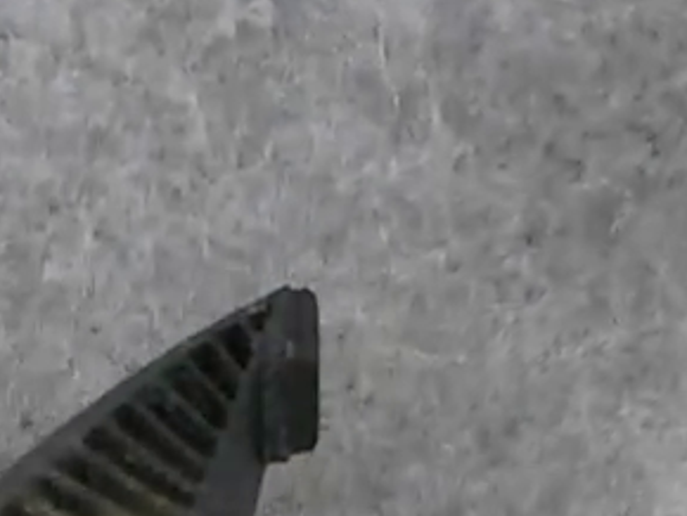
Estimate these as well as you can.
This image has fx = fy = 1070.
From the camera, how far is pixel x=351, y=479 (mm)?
about 251 millimetres
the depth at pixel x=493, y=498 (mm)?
about 257 millimetres
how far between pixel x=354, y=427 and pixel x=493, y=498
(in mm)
about 38 millimetres
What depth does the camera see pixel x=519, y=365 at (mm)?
about 254 millimetres
